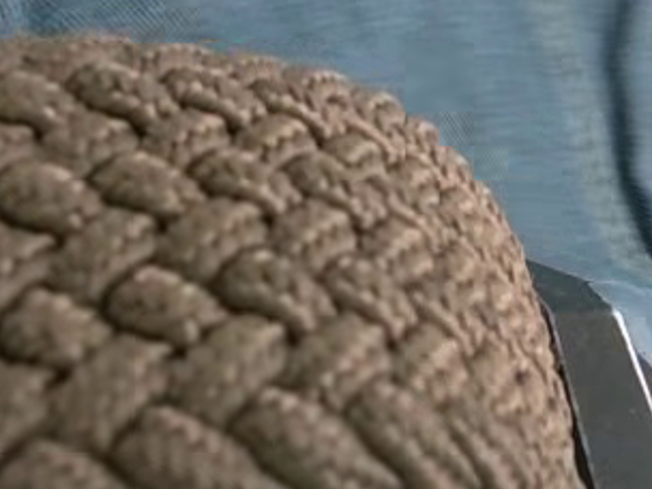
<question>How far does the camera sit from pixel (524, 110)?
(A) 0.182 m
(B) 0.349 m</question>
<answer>A</answer>
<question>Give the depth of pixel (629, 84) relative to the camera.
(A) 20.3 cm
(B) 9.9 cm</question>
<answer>A</answer>
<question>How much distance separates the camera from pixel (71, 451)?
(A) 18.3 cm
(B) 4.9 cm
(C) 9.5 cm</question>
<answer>B</answer>
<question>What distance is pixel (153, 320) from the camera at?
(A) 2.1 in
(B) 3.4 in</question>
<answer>A</answer>
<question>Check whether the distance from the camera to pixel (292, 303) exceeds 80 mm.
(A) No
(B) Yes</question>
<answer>A</answer>
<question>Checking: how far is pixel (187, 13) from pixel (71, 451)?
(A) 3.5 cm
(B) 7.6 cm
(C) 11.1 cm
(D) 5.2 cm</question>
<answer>C</answer>
